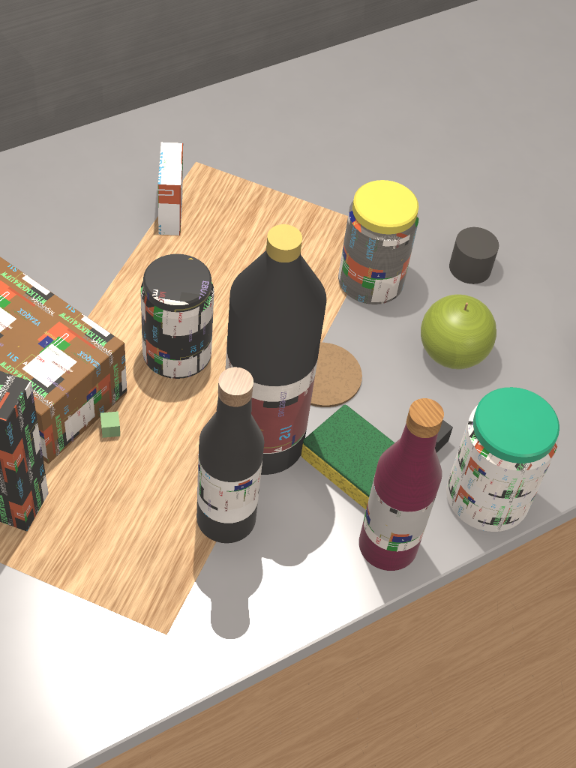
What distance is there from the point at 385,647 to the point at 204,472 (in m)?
1.064

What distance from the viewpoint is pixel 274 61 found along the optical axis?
1.721 metres

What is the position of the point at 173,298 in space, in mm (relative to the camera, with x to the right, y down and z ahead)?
(-115, -87, 1236)

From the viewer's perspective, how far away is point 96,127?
1561mm

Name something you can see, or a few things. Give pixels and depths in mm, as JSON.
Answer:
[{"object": "jar", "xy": [502, 459], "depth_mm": 1148}]

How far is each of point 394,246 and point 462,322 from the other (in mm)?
112

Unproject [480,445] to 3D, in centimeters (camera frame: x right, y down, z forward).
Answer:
(18.2, 5.9, 116.0)

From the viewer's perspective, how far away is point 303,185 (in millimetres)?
1527

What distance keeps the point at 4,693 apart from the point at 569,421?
656 mm

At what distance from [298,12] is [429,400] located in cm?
81.7

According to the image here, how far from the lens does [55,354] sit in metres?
1.232

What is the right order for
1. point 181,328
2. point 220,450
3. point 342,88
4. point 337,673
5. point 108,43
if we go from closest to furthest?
point 220,450 → point 181,328 → point 108,43 → point 342,88 → point 337,673

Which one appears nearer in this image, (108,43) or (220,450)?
(220,450)

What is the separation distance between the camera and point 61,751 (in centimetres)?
108.4

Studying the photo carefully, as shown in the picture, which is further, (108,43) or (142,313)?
(108,43)

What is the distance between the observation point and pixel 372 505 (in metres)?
1.154

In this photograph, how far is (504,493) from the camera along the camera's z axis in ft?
3.886

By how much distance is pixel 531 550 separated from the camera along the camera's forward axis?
2.238m
